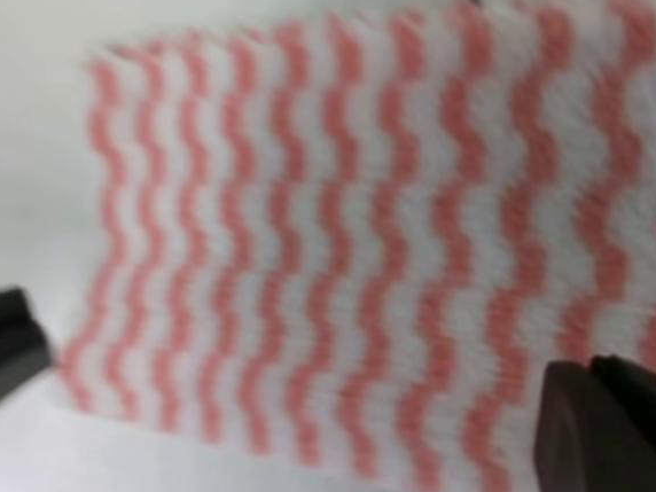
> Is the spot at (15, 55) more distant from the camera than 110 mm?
yes
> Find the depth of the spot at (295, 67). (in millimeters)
165 mm
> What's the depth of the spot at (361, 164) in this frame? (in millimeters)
160 mm
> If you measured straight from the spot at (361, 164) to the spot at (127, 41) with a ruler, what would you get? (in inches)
3.0 in
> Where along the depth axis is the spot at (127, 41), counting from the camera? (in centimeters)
18.9 cm
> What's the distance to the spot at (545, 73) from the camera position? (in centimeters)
13.7 cm
